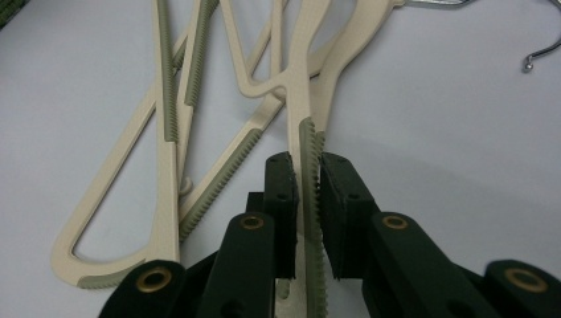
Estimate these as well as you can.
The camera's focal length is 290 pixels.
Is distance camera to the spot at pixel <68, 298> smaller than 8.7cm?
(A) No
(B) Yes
(A) No
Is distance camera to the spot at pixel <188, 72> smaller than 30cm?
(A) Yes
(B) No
(A) Yes
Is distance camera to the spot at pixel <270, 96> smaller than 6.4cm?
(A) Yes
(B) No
(B) No
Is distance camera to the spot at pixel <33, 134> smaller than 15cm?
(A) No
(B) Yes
(A) No
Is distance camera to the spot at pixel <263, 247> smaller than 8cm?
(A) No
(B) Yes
(B) Yes
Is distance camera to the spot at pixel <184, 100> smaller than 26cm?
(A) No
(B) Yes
(B) Yes
